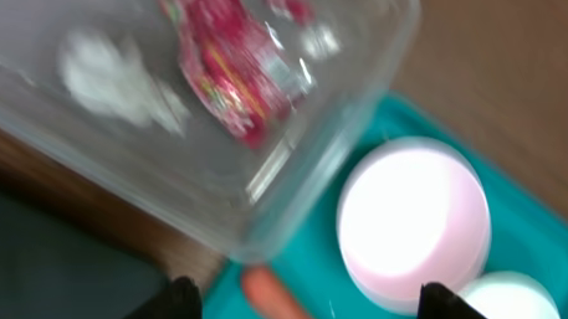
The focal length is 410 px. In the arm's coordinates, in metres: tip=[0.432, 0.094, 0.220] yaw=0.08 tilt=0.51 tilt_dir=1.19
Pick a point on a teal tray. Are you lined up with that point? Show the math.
Teal tray: at (540, 248)
Where the gripper would land: (239, 196)
Offset right in the picture ≈ 0.277 m
Offset up in the picture ≈ -0.052 m
Picture right, in the arm's axes = (cos(yaw), sin(yaw)) = (cos(0.08), sin(0.08)) = (0.997, 0.080)
Picture up, in the arm's axes = (-sin(yaw), cos(yaw)) = (-0.080, 0.997)
Move = offset right × picture right + offset up × picture up = 0.277 × (0.997, 0.080) + (-0.052) × (-0.080, 0.997) = (0.280, -0.030) m
New position = tip + move = (0.432, 0.094) + (0.280, -0.030) = (0.712, 0.064) m
Length of the move = √(0.280² + (-0.030)²) = 0.282 m
Lined up (within 0.02 m)? 0.282 ≥ 0.02, so no
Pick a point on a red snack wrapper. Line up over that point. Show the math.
Red snack wrapper: at (247, 85)
Where the gripper would land: (239, 196)
Offset right in the picture ≈ 0.004 m
Offset up in the picture ≈ 0.082 m
Picture right, in the arm's axes = (cos(yaw), sin(yaw)) = (cos(0.08), sin(0.08)) = (0.997, 0.080)
Picture up, in the arm's axes = (-sin(yaw), cos(yaw)) = (-0.080, 0.997)
Move = offset right × picture right + offset up × picture up = 0.004 × (0.997, 0.080) + 0.082 × (-0.080, 0.997) = (-0.003, 0.082) m
New position = tip + move = (0.432, 0.094) + (-0.003, 0.082) = (0.429, 0.176) m
Length of the move = √((-0.003)² + 0.082²) = 0.082 m
Lined up before moving (within 0.02 m)? 0.082 ≥ 0.02, so no
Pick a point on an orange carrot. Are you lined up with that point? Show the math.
Orange carrot: at (269, 297)
Where the gripper would land: (239, 196)
Offset right in the picture ≈ 0.020 m
Offset up in the picture ≈ -0.070 m
Picture right, in the arm's axes = (cos(yaw), sin(yaw)) = (cos(0.08), sin(0.08)) = (0.997, 0.080)
Picture up, in the arm's axes = (-sin(yaw), cos(yaw)) = (-0.080, 0.997)
Move = offset right × picture right + offset up × picture up = 0.020 × (0.997, 0.080) + (-0.070) × (-0.080, 0.997) = (0.026, -0.068) m
New position = tip + move = (0.432, 0.094) + (0.026, -0.068) = (0.458, 0.026) m
Length of the move = √(0.026² + (-0.068)²) = 0.073 m
Lined up (within 0.02 m)? 0.073 ≥ 0.02, so no
